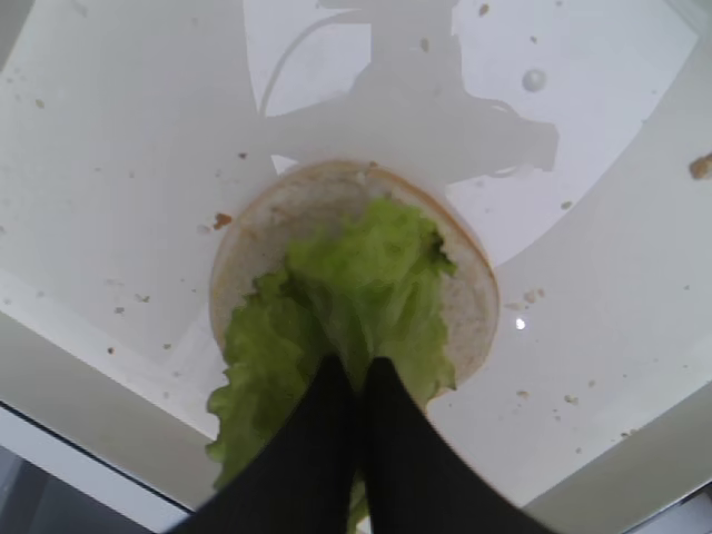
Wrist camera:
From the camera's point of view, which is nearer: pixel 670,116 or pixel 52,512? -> Pixel 670,116.
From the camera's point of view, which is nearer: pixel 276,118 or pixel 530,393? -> Pixel 276,118.
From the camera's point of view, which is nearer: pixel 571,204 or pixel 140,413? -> Pixel 571,204.
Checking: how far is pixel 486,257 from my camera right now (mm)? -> Approx. 171 mm.
